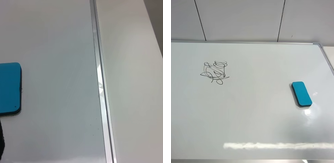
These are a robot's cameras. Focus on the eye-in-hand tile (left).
[request] whats the distance gripper tips -> the eraser at [6, 89]
[metres] A rough figure will do.
[reply] Approx. 0.36 m
